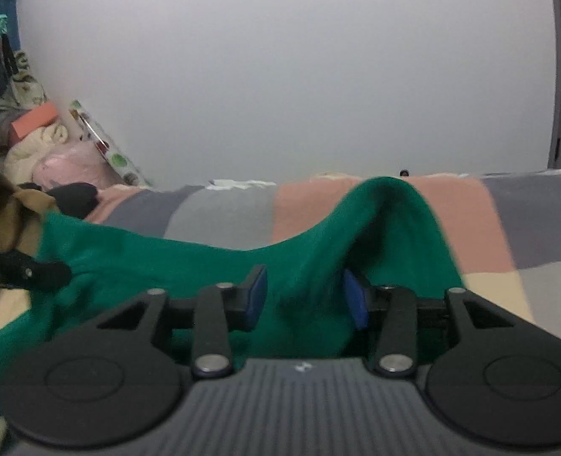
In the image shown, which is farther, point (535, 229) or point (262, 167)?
point (262, 167)

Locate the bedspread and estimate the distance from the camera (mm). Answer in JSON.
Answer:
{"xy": [553, 228], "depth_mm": 246}

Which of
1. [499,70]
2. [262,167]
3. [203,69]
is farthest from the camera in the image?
[262,167]

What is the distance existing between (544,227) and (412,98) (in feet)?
3.766

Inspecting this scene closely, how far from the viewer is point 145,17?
3.988ft

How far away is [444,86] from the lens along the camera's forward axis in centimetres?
113.0

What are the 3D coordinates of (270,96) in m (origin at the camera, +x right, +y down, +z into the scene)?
(-0.053, -0.599, 1.349)

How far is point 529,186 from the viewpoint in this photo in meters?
0.294

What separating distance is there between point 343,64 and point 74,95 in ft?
5.332

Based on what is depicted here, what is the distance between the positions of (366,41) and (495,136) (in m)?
0.756

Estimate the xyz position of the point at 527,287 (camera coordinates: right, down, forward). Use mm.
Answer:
(221, 61, 217)

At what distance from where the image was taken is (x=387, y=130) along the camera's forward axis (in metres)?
1.313

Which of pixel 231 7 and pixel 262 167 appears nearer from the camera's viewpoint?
pixel 231 7

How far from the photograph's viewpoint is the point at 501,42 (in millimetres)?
933

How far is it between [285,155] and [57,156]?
1262mm

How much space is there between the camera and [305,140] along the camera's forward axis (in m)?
1.434

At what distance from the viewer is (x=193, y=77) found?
1364 mm

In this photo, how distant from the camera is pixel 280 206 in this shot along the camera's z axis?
1.241 ft
